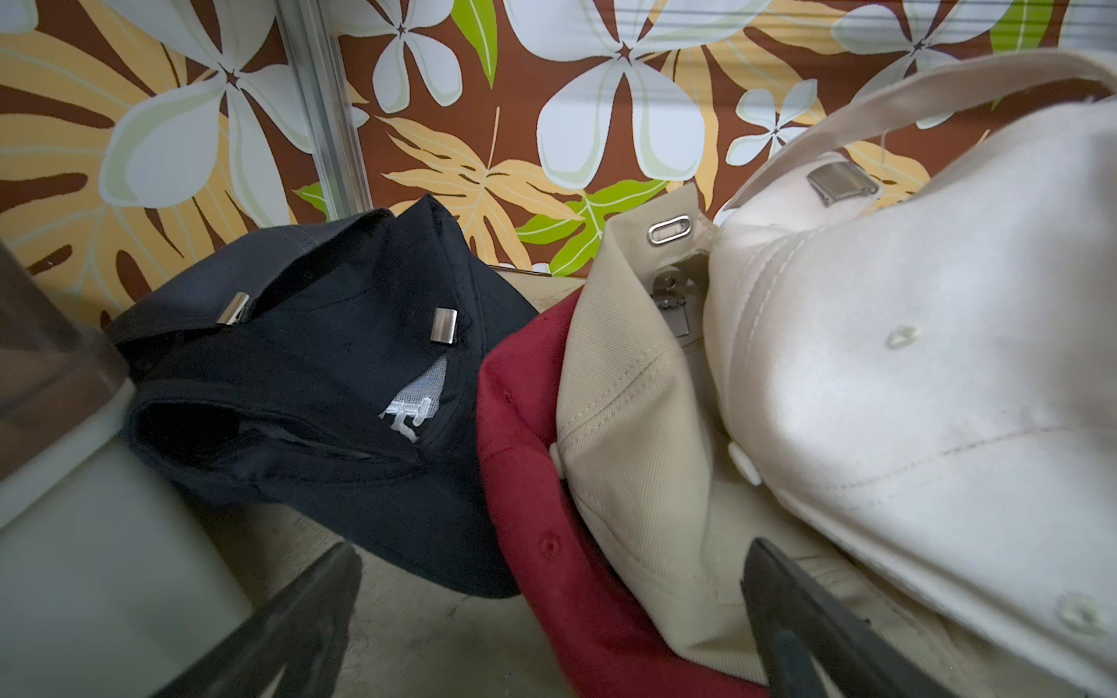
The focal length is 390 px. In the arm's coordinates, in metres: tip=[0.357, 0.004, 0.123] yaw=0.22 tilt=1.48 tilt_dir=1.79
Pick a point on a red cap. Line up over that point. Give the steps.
Red cap: at (614, 655)
Spot straight below the gripper: (550, 640)
Error right in the picture ≈ 0.019 m
Error up in the picture ≈ -0.003 m
Picture right, in the arm's axes = (cos(yaw), sin(yaw)) = (cos(0.22), sin(0.22)) = (0.976, 0.218)
Picture up, in the arm's axes = (-sin(yaw), cos(yaw)) = (-0.218, 0.976)
Move = error right × picture right + error up × picture up = 0.019 × (0.976, 0.218) + (-0.003) × (-0.218, 0.976) = (0.019, 0.001) m
Target = tip + move = (0.357, 0.004) + (0.019, 0.001) = (0.376, 0.005) m
Length of the move = √(0.019² + 0.001²) = 0.019 m
Lined up before moving (within 0.02 m)? 0.019 < 0.02, so yes
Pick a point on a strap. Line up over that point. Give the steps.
Strap: at (188, 303)
Spot straight below the gripper: (550, 640)
Error right in the picture ≈ -0.221 m
Error up in the picture ≈ 0.158 m
Picture right, in the arm's axes = (cos(yaw), sin(yaw)) = (cos(0.22), sin(0.22)) = (0.976, 0.218)
Picture up, in the arm's axes = (-sin(yaw), cos(yaw)) = (-0.218, 0.976)
Move = error right × picture right + error up × picture up = -0.221 × (0.976, 0.218) + 0.158 × (-0.218, 0.976) = (-0.250, 0.106) m
Target = tip + move = (0.357, 0.004) + (-0.250, 0.106) = (0.107, 0.110) m
Length of the move = √((-0.250)² + 0.106²) = 0.272 m
Lined up before moving (within 0.02 m)? 0.272 ≥ 0.02, so no
